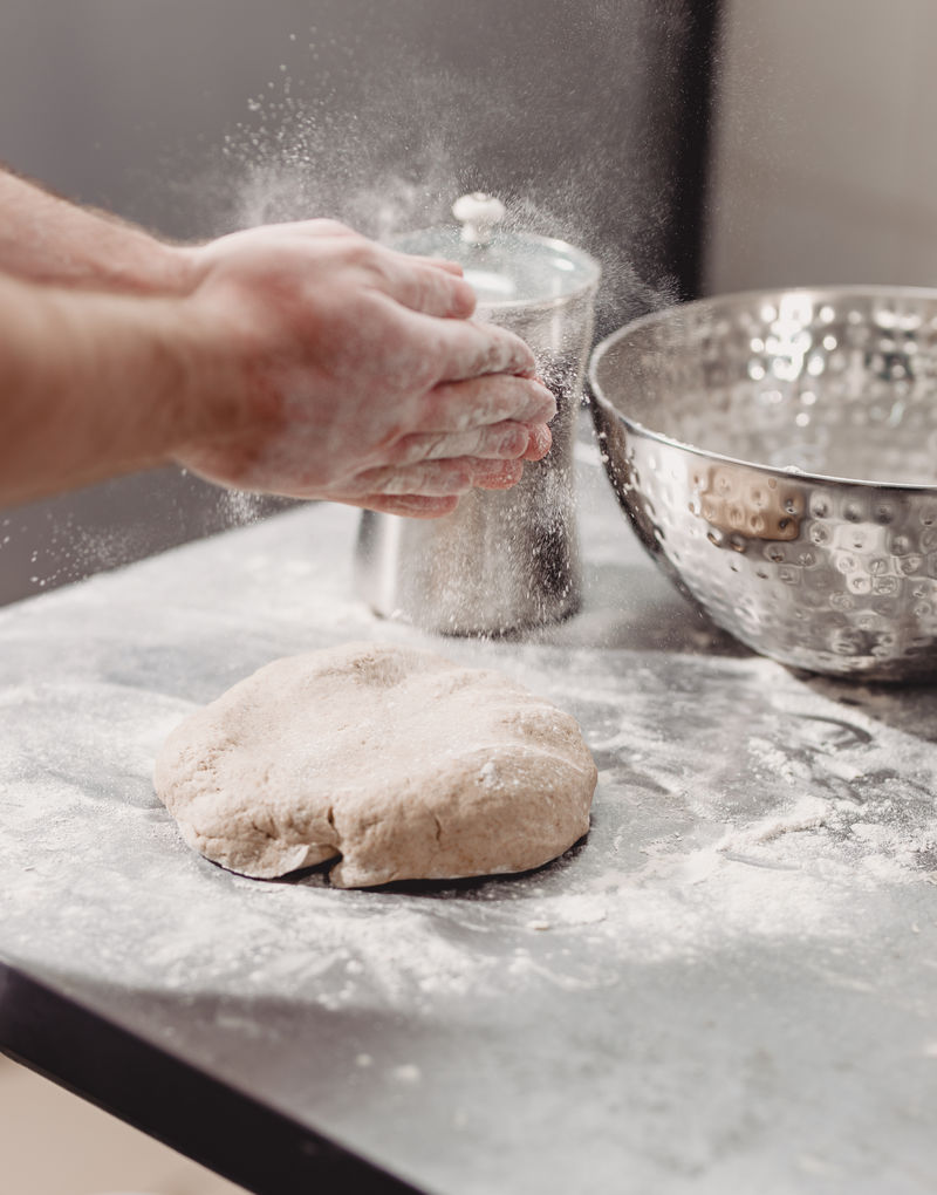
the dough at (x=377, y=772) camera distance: 87.1 centimeters
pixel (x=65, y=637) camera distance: 109.2 centimeters
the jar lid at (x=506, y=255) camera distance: 100.0 centimeters
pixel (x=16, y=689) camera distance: 102.6 centimeters
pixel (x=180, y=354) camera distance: 72.0 centimeters
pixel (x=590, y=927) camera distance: 83.0 centimeters
